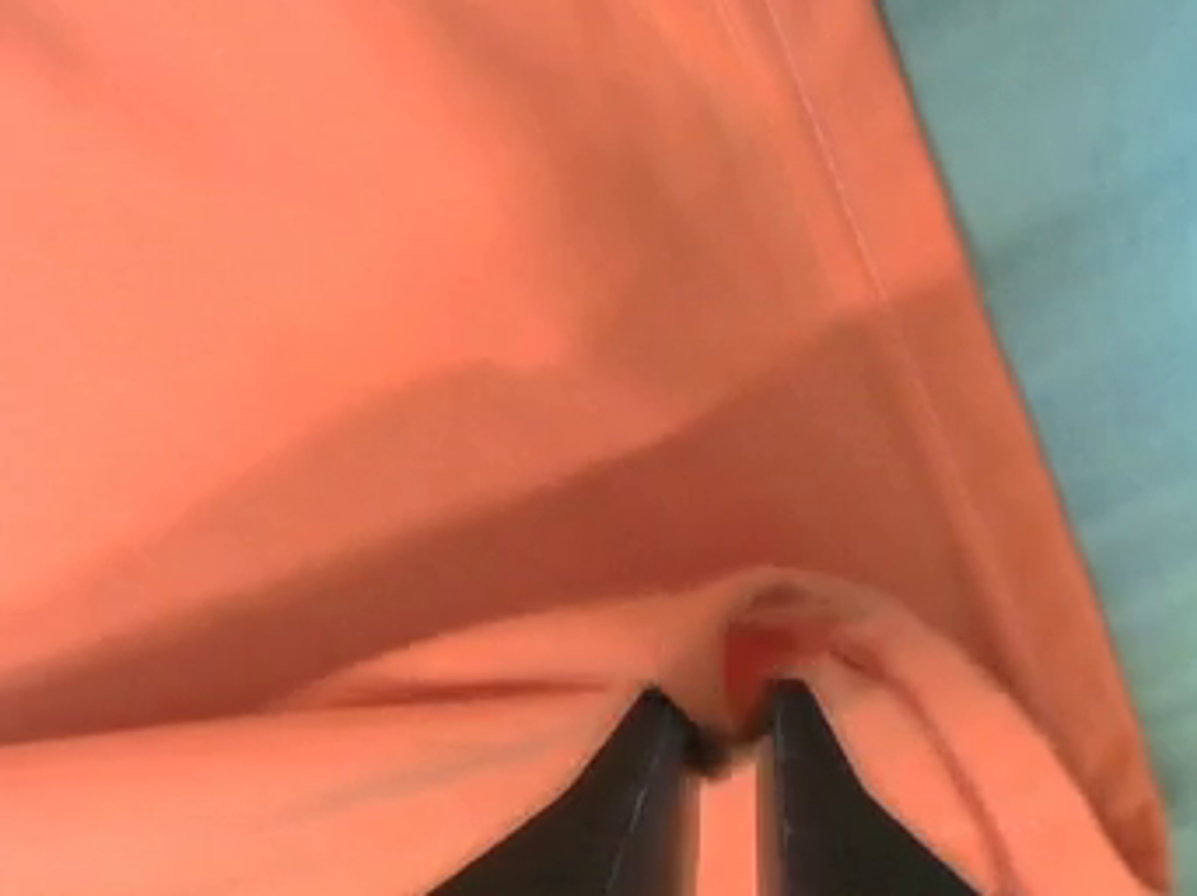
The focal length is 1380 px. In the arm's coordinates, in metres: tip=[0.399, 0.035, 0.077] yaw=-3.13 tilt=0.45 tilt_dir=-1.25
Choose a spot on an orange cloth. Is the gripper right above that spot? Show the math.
Orange cloth: pixel (320, 288)
Where the gripper would land: (804, 476)
Gap right in the image: about -0.073 m
Gap up in the image: about 0.027 m
Image right, in the arm's axes = (cos(yaw), sin(yaw)) = (cos(-3.13), sin(-3.13)) = (-1.000, -0.012)
Image up, in the arm's axes = (-sin(yaw), cos(yaw)) = (0.012, -1.000)
Move = gap right * image right + gap up * image up = -0.073 * (-1.000, -0.012) + 0.027 * (0.012, -1.000) = (0.073, -0.026) m
Target = tip + move = (0.399, 0.035) + (0.073, -0.026) = (0.472, 0.009) m
Distance to move = sqrt(0.073^2 + (-0.026)^2) = 0.077 m
Lined up (within 0.02 m)? 0.077 >= 0.02, so no
